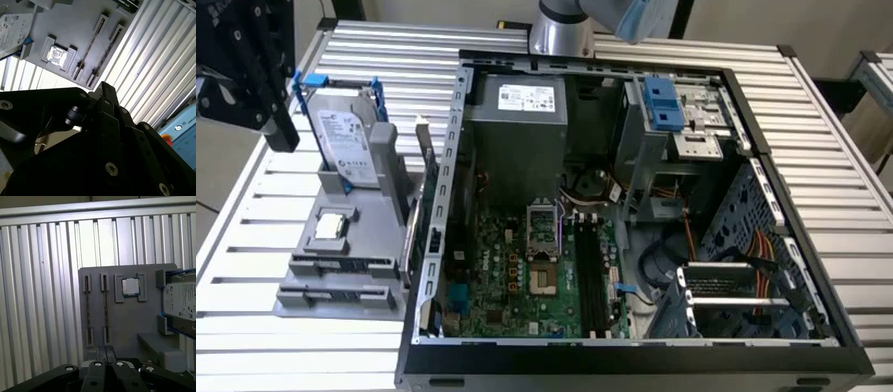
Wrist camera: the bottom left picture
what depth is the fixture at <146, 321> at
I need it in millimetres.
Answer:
373
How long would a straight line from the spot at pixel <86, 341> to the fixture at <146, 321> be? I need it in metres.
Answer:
0.132
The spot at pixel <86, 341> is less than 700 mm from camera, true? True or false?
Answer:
True.
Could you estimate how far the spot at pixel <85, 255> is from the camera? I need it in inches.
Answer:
14.5
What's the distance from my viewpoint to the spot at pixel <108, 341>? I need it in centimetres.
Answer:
35.4
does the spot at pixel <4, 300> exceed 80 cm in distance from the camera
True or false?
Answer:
False.
